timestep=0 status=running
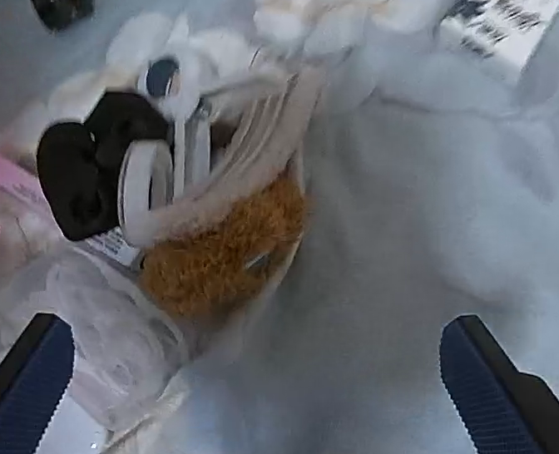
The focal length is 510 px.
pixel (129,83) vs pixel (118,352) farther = Pixel (129,83).
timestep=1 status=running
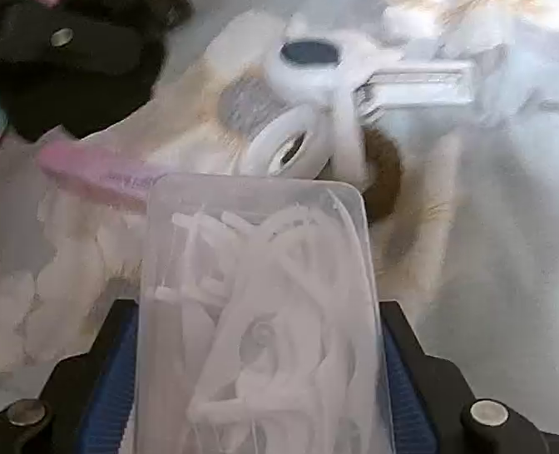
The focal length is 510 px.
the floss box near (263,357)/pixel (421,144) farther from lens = Pixel (421,144).
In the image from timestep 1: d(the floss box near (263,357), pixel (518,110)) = 0.168 m.
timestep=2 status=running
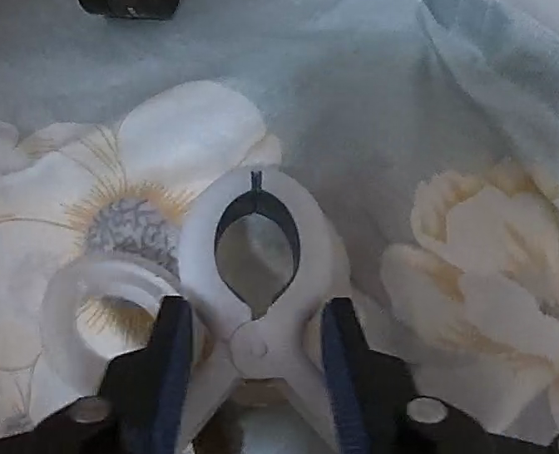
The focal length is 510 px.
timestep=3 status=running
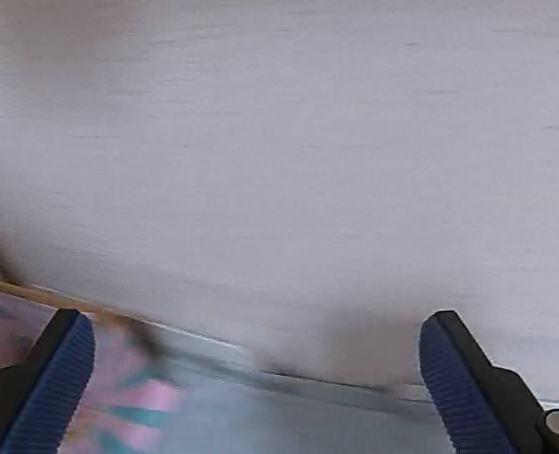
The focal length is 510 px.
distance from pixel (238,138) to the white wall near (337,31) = 0.083 m.
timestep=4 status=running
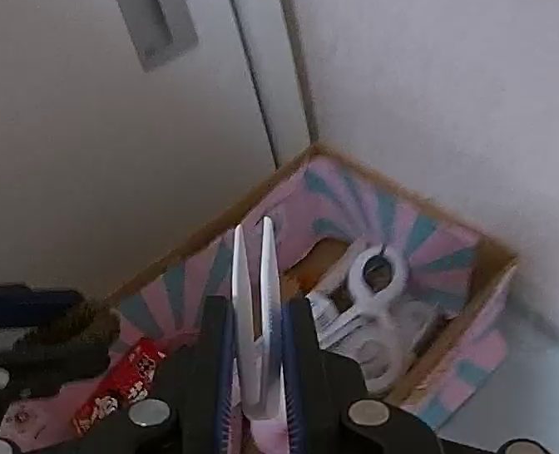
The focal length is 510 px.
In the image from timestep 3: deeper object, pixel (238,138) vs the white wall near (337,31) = Pixel (238,138).
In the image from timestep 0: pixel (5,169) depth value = 0.257 m.
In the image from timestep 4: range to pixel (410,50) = 0.308 m.
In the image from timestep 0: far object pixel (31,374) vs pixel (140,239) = Pixel (140,239).
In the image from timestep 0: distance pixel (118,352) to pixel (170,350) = 0.022 m.
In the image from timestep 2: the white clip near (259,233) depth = 0.149 m.
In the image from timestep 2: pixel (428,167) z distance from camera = 0.149 m.
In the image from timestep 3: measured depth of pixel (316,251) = 0.287 m.
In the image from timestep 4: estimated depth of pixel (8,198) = 0.309 m.
